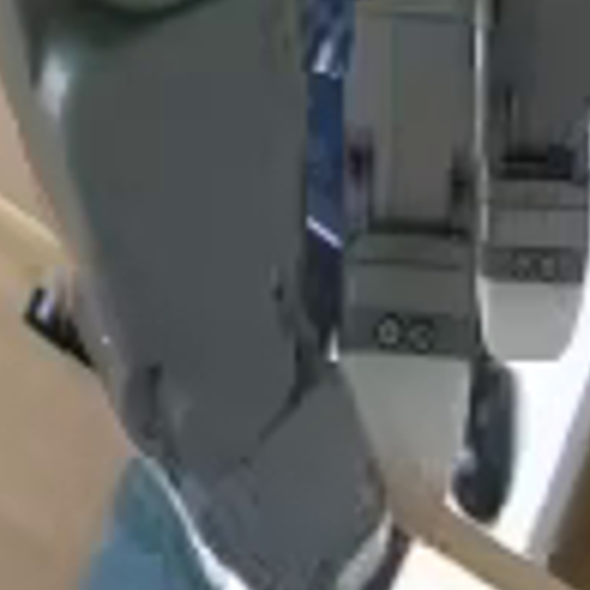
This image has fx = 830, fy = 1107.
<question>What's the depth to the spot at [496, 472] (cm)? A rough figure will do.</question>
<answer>approximately 63 cm</answer>
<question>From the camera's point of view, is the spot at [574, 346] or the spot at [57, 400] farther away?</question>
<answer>the spot at [57, 400]</answer>
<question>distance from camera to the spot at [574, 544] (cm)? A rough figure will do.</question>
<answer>approximately 169 cm</answer>
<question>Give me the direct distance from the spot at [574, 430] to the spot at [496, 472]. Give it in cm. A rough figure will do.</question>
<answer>approximately 7 cm</answer>
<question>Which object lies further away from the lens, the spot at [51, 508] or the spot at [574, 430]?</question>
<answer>the spot at [51, 508]</answer>
